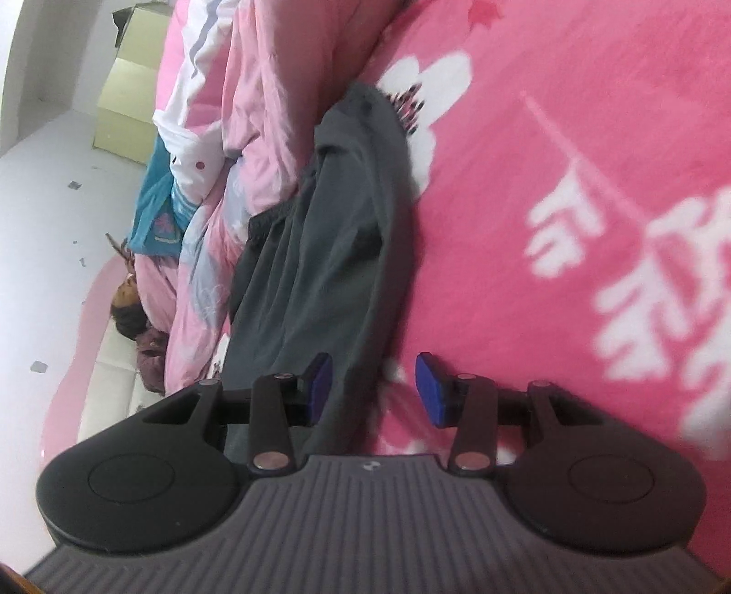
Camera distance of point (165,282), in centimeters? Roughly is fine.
92
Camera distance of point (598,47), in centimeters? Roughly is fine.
11
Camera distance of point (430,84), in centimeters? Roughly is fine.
26
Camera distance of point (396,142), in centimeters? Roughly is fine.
26
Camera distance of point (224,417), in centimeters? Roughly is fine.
8
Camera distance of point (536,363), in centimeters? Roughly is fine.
11
